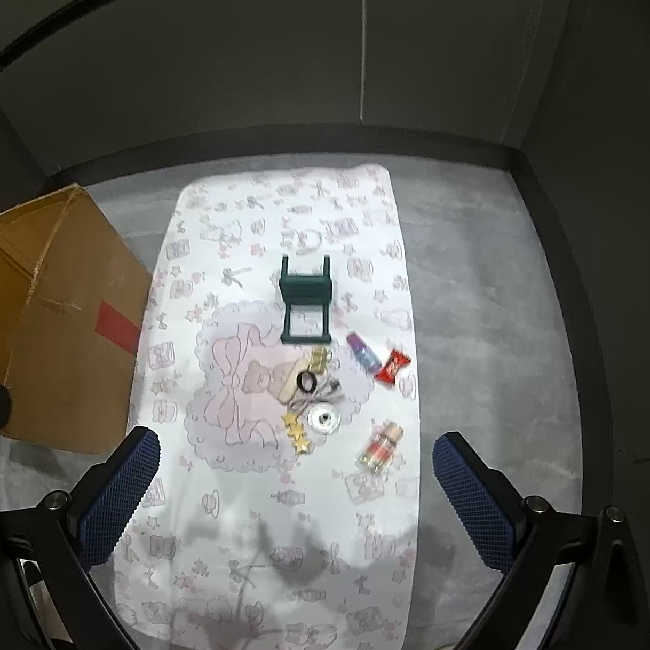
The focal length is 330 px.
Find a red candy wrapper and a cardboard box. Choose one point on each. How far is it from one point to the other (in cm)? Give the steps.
Red candy wrapper: at (387, 374), depth: about 39.2 cm
Cardboard box: at (42, 307), depth: about 25.3 cm
Difference across the image: about 36.9 cm
Depth difference = 39.2 - 25.3 = 13.9 cm
Straight-line distance = sqrt(difference across the image^2 + depth difference^2) = sqrt(36.9^2 + 13.9^2) = 39.4 cm
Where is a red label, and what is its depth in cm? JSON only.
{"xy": [113, 326], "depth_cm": 38.4}
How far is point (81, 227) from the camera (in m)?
0.307
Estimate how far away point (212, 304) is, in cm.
46.1
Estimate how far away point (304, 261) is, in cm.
47.2
